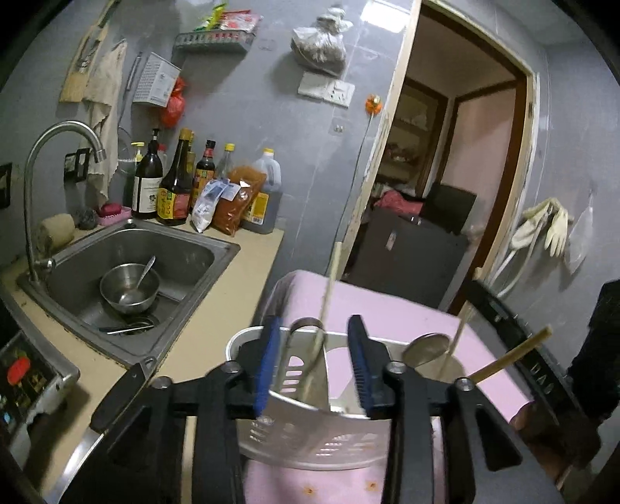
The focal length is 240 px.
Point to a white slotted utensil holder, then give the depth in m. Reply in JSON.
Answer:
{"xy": [310, 438], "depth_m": 0.131}

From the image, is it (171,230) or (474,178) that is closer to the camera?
(171,230)

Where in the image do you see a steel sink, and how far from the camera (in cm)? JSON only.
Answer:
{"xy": [128, 248], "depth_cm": 49.9}

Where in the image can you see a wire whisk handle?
[305,320]

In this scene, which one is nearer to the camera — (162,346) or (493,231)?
(162,346)

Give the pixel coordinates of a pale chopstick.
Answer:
(329, 287)

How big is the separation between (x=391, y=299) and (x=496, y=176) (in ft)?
3.959

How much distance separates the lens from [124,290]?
1.523 ft

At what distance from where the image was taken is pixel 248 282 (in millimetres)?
440

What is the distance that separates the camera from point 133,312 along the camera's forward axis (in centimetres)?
41.8

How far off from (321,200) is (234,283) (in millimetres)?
461

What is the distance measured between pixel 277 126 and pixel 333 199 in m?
0.308

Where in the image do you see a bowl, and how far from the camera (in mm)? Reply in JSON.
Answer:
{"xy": [128, 285], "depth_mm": 479}

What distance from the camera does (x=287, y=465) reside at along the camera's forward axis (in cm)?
15.6

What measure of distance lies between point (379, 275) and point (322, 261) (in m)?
0.628

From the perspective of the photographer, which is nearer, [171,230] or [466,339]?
[466,339]

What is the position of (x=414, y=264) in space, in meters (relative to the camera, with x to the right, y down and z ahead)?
(0.589, 0.020, 1.273)

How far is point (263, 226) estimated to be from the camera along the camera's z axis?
69.7cm

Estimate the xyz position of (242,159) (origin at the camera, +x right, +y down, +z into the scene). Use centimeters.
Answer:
(-22.6, -33.5, 70.7)

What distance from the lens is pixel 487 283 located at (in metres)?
0.871

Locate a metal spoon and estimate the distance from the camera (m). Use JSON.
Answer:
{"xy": [426, 349], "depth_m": 0.163}

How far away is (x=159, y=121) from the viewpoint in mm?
566

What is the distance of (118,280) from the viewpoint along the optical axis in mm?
461
